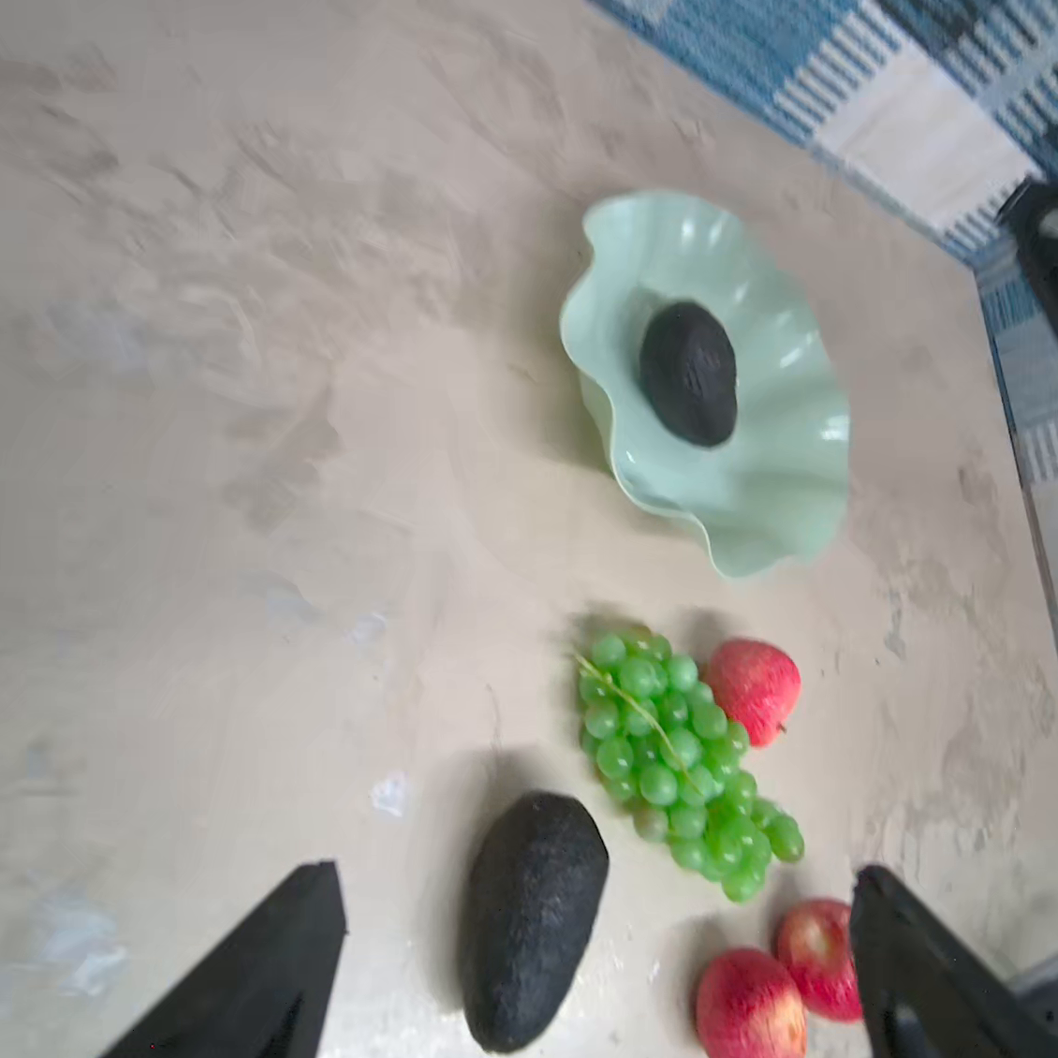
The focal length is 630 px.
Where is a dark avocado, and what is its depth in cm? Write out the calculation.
Pixel: (542, 859)
Edges: (463, 906), (588, 939)
Size in pixels = sqrt((588 - 463)^2 + (939 - 906)^2) = 129 px
Actual size: about 5.4 cm
Distance from the camera = focal length * actual size / size in pixels = 630 * 5.4 / 129 = 26.4 cm
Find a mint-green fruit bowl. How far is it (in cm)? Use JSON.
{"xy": [760, 489], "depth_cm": 43.2}
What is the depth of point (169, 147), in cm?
28.6
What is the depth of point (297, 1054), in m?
0.082
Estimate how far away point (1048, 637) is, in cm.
67.3
